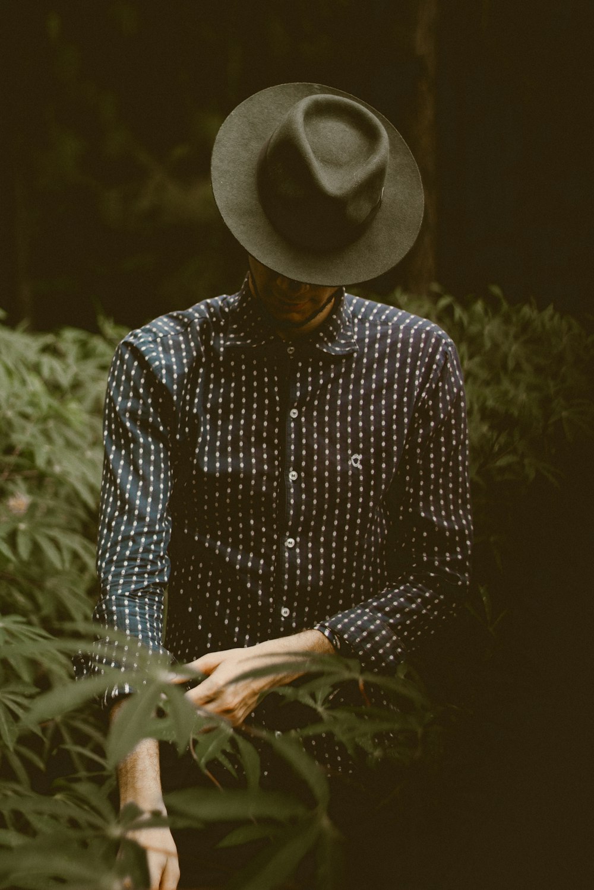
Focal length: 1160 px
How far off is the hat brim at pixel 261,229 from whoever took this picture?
Looking through the camera, the hat brim at pixel 261,229 is about 1.4 m away.

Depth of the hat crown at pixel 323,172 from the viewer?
The distance from the camera to the hat crown at pixel 323,172 is 1.4 m.

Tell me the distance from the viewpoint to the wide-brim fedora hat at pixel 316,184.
From the lens, the wide-brim fedora hat at pixel 316,184 is about 1.4 m away.

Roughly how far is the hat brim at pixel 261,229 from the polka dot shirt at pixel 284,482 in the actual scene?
Measured point to point, the hat brim at pixel 261,229 and the polka dot shirt at pixel 284,482 are 0.4 m apart.

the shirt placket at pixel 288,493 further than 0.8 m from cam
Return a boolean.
True

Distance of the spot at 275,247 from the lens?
In camera coordinates, the spot at 275,247 has a depth of 1.4 m.

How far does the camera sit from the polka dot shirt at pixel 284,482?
Looking through the camera, the polka dot shirt at pixel 284,482 is about 1.6 m away.

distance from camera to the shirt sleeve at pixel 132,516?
The range from the camera to the shirt sleeve at pixel 132,516 is 1.5 m.

